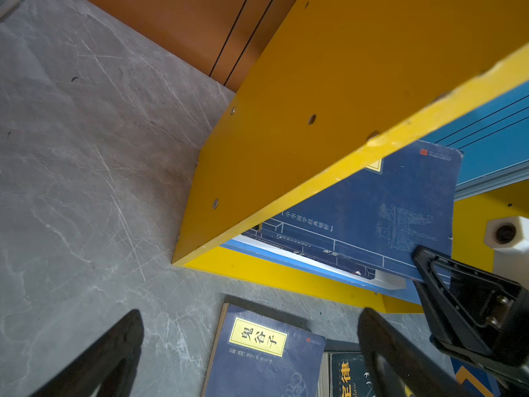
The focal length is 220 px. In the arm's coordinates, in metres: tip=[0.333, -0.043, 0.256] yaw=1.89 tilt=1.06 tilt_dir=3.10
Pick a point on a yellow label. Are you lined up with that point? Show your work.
Yellow label: pixel (252, 335)
Going straight down, the gripper lands at: (144, 324)
Offset right in the image ≈ 0.143 m
Offset up in the image ≈ -0.016 m
Image right, in the arm's axes = (cos(yaw), sin(yaw)) = (cos(1.89), sin(1.89)) = (-0.314, 0.949)
Image up, in the arm's axes = (-sin(yaw), cos(yaw)) = (-0.949, -0.314)
Move = offset right * image right + offset up * image up = 0.143 * (-0.314, 0.949) + (-0.016) * (-0.949, -0.314) = (-0.030, 0.141) m
Goal = tip + move = (0.333, -0.043) + (-0.030, 0.141) = (0.303, 0.098) m
Distance to move = sqrt((-0.030)^2 + 0.141^2) = 0.144 m
Lined up (within 0.02 m)? 0.144 >= 0.02, so no
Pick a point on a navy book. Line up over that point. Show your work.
Navy book: pixel (265, 359)
Going straight down, the gripper lands at: (144, 324)
Offset right in the image ≈ 0.168 m
Offset up in the image ≈ -0.044 m
Image right, in the arm's axes = (cos(yaw), sin(yaw)) = (cos(1.89), sin(1.89)) = (-0.314, 0.949)
Image up, in the arm's axes = (-sin(yaw), cos(yaw)) = (-0.949, -0.314)
Move = offset right * image right + offset up * image up = 0.168 * (-0.314, 0.949) + (-0.044) * (-0.949, -0.314) = (-0.011, 0.173) m
Goal = tip + move = (0.333, -0.043) + (-0.011, 0.173) = (0.322, 0.130) m
Distance to move = sqrt((-0.011)^2 + 0.173^2) = 0.173 m
Lined up already (within 0.02 m)? 0.173 >= 0.02, so no
